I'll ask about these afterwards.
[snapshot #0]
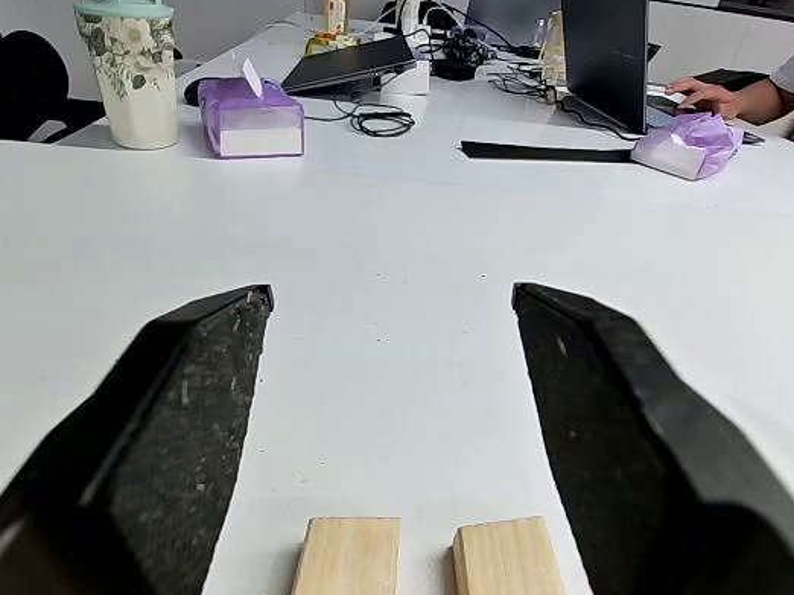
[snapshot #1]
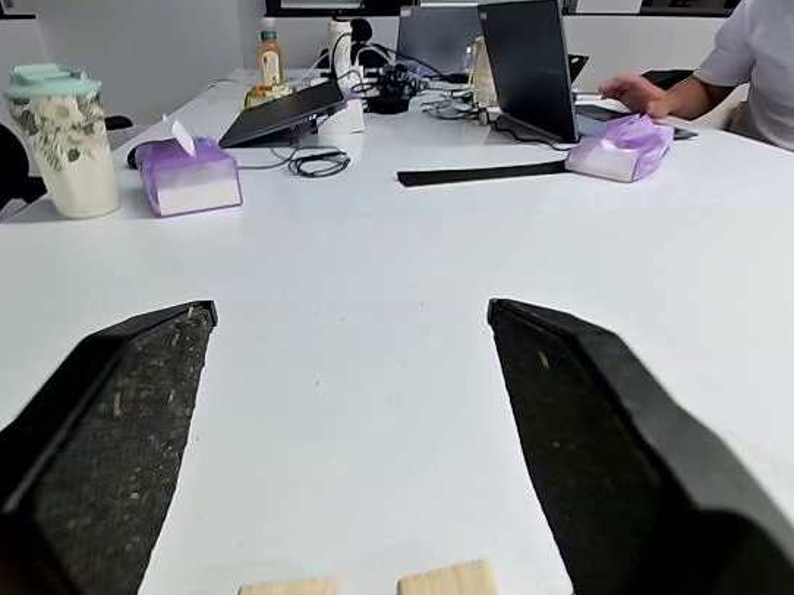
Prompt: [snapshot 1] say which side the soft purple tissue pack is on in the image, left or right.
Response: Right.

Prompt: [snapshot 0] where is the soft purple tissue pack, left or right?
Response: Left.

